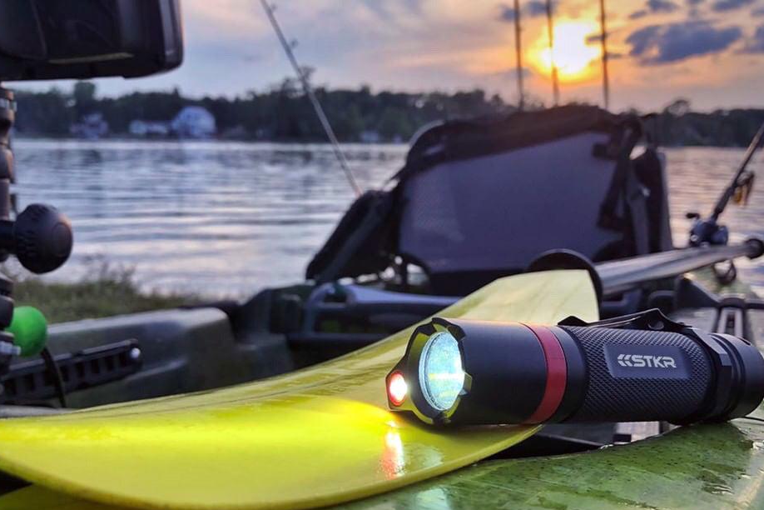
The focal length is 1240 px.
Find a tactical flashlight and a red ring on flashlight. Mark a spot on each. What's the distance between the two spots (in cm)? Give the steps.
Tactical flashlight: pixel (575, 372), depth ~ 45.1 cm
Red ring on flashlight: pixel (551, 374), depth ~ 44.5 cm
Offset across the image ~ 1.0 cm
Depth offset = 45.1 - 44.5 = 0.6 cm
Straight-line distance = sqrt(offset across the image**2 + depth offset**2) = sqrt(1.0**2 + 0.6**2) = 1.2 cm
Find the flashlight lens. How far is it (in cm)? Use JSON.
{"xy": [441, 371], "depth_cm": 45.6}
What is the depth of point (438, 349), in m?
0.458
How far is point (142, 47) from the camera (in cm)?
58.7
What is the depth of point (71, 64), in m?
0.611
